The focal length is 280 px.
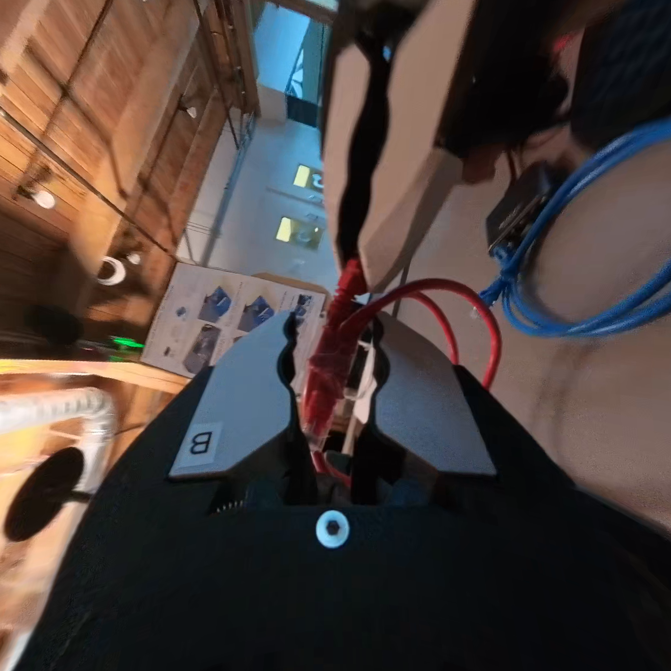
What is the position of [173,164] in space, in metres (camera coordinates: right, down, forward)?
(-2.342, -2.479, 4.079)

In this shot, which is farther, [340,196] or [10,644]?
[10,644]

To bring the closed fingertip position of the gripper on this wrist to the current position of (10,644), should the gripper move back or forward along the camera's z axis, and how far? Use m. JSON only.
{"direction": "forward", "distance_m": 2.458}

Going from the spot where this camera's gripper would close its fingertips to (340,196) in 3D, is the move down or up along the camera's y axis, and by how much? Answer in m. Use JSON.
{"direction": "up", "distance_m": 0.049}

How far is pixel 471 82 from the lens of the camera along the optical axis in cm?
7.4

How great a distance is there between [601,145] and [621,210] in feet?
0.195

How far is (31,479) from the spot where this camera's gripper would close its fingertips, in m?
1.889

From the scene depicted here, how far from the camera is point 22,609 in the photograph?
2.622 meters

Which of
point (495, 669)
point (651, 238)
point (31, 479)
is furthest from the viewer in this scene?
point (31, 479)

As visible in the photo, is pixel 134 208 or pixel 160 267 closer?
pixel 134 208

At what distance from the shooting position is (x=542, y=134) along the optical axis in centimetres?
29.4

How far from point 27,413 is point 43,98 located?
2.482 meters

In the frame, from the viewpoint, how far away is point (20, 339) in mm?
2263

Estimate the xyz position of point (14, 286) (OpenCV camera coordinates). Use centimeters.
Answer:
(-279.2, -42.4, 244.6)

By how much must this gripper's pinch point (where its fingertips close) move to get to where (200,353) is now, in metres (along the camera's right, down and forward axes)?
(-0.334, 0.055, 0.553)

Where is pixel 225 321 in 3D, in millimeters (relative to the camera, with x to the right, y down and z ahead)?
(-275, -35, 702)

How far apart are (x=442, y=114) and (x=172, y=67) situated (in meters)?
4.615

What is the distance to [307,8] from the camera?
137.68 inches

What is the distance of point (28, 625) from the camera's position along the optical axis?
2.611 m

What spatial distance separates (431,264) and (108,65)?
4066 millimetres

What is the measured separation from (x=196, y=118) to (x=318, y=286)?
5217 mm

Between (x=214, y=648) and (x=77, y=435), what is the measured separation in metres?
4.202

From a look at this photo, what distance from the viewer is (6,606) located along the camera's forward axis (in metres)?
2.659

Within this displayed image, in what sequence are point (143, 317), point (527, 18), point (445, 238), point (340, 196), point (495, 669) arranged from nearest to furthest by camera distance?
point (495, 669), point (527, 18), point (340, 196), point (445, 238), point (143, 317)

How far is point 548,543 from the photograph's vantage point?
0.051 m

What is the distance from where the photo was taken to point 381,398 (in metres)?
0.080

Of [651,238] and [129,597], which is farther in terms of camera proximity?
[651,238]
